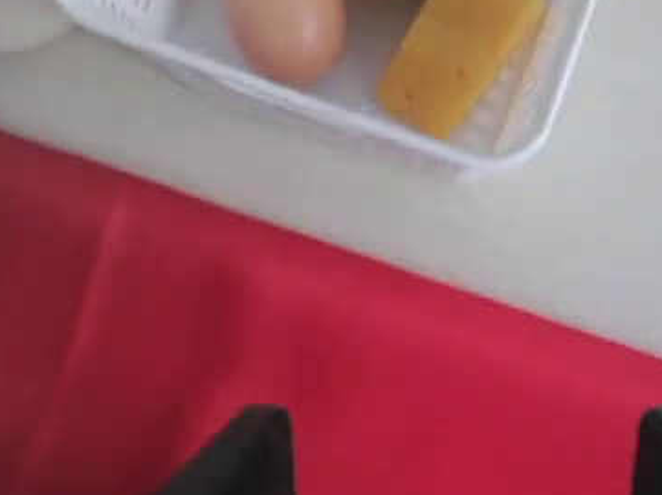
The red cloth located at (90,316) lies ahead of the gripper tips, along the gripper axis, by 18.5 centimeters.
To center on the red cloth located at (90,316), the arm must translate left.
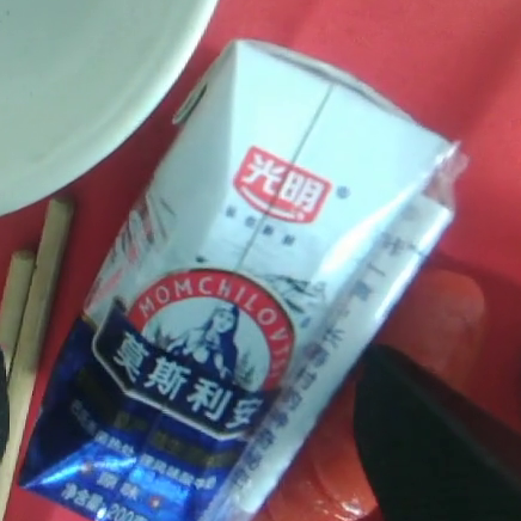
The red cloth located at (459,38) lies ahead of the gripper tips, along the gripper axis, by 4.6 centimeters.
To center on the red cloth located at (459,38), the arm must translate right.
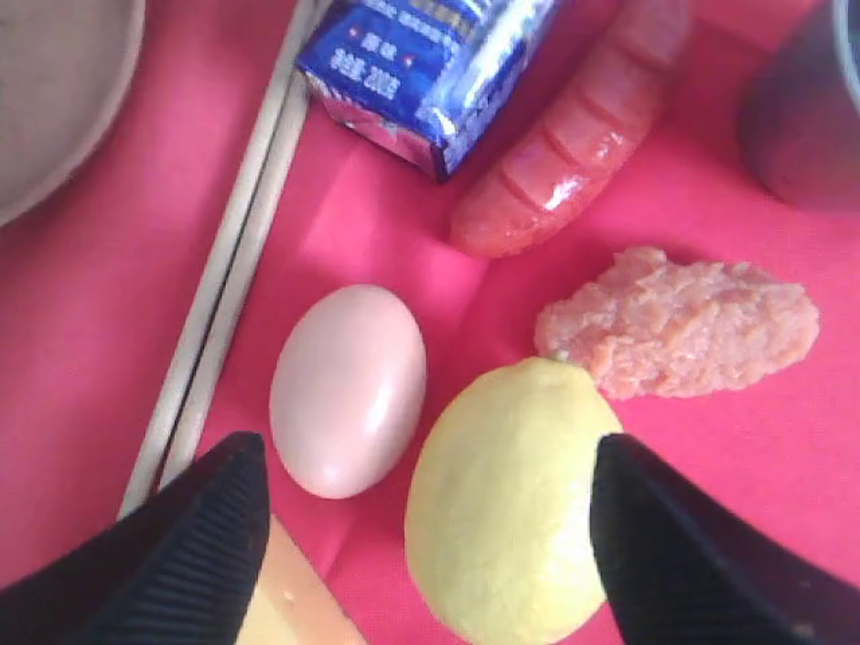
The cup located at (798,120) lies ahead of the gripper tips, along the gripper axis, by 6.0 centimeters.
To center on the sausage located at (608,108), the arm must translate right.
